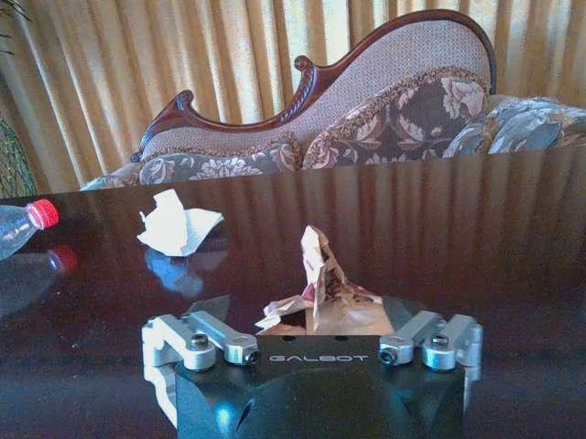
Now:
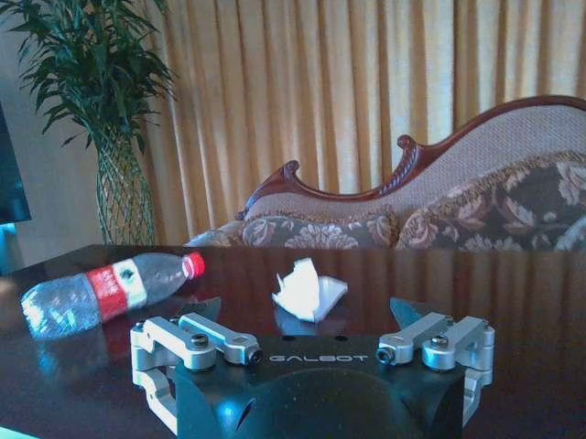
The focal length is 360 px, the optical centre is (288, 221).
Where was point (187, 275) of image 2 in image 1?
[37, 226]
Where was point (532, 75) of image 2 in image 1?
out of view
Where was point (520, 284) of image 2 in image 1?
[401, 193]
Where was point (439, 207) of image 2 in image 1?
[339, 129]
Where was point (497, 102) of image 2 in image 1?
[390, 18]
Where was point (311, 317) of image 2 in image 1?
[181, 255]
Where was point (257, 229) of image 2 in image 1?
[155, 169]
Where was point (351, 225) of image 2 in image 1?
[254, 156]
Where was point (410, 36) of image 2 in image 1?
out of view
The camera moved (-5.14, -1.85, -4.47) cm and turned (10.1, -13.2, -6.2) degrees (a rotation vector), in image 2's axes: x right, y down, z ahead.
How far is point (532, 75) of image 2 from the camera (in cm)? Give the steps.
Same point in image 1: out of view, so can't triangulate
Depth ≈ 189.1 cm
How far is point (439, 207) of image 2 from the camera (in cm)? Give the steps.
Same point in image 1: (339, 129)
Lens distortion: small
With the camera's turn undone = (339, 129) rotated by (-10.1, 13.2, 6.2) degrees = (432, 202)
Shift in x = 432 − 439 = -7 px, too small to triangulate
Depth ≈ 141.8 cm
